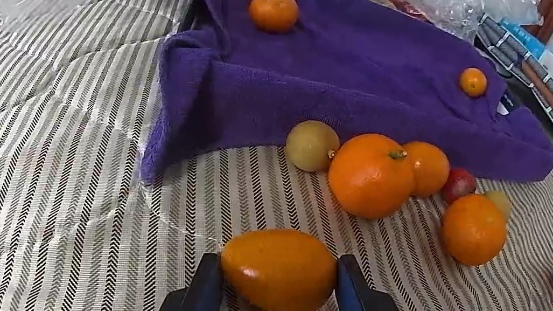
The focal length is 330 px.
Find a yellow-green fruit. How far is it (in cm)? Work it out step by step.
Pixel: (312, 145)
Opposite edges: (298, 168), (323, 123)
Size in the image = √((323 − 298)² + (168 − 123)²) = 51 px
True size ≈ 2.6 cm
Distance = focal length × true size ÷ size in the image = 330 × 2.6 ÷ 51 = 16.8 cm
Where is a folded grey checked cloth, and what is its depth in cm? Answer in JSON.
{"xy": [548, 96], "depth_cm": 33.8}
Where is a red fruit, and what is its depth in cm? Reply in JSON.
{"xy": [459, 183], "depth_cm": 18.0}
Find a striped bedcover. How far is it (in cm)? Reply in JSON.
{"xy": [15, 182], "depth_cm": 12.1}
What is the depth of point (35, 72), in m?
0.17
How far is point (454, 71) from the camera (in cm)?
32.3
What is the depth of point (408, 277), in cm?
14.8
